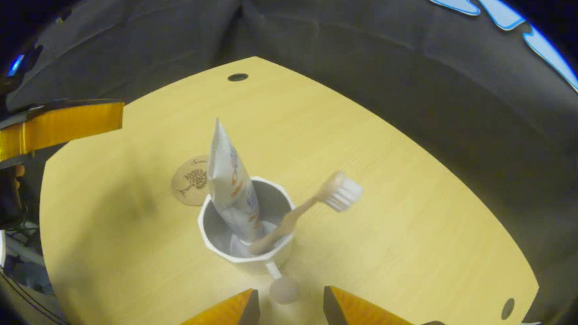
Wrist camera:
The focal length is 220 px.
Let me know the depth of the desk at column 409, row 226. (in inches) Reply in plain English. About 9.9 inches from the camera.
How far is the point at column 104, row 270 from me, looking through this camera? (in inches) Reply in plain English. 7.6 inches or so.
Determine the additional camera distance of the point at column 369, row 62 over the point at column 320, row 279. (in inches) Reply in plain English. 11.5 inches farther.
How far does the coaster at column 190, row 180 lie from the point of view of this shot? (in inches) Reply in plain English. The coaster at column 190, row 180 sits about 12.5 inches away.
Of the two, the point at column 174, row 178 and the point at column 440, row 265, which is closest to the camera? Reply in plain English. The point at column 440, row 265 is nearer.
